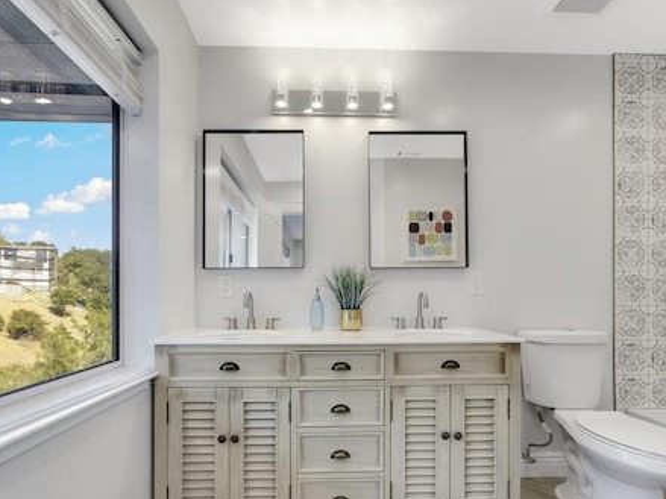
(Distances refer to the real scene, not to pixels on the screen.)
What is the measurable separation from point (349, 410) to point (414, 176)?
4.27 feet

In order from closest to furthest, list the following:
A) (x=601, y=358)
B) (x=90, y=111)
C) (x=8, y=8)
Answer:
(x=8, y=8) → (x=90, y=111) → (x=601, y=358)

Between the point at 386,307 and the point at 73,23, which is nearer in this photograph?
the point at 73,23

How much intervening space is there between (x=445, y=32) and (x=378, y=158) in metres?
0.73

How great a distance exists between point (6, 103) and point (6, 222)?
1.07 feet

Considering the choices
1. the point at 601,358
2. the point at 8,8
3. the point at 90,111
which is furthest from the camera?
the point at 601,358

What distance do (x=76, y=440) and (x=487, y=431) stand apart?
1.51 metres

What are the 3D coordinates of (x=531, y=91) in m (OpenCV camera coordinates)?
(1.13, -0.89, 2.37)

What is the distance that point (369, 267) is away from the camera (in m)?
2.20

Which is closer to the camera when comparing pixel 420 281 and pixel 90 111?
pixel 90 111

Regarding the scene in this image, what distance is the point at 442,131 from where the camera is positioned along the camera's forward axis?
2279 mm

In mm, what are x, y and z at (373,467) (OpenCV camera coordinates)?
(164, 898, 1576)

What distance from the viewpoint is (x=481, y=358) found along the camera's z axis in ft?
5.49

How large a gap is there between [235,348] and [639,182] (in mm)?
2404

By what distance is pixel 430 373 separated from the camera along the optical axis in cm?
164

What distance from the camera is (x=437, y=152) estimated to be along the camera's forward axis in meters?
2.26

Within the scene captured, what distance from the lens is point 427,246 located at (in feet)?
7.26

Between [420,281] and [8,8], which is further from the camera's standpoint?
[420,281]

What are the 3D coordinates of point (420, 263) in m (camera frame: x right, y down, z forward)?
(0.48, 0.08, 2.20)

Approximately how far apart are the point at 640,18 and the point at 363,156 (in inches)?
59.9

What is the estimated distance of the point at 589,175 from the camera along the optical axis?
2.35 m

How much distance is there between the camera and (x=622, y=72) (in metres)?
2.40

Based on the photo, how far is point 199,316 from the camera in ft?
6.93
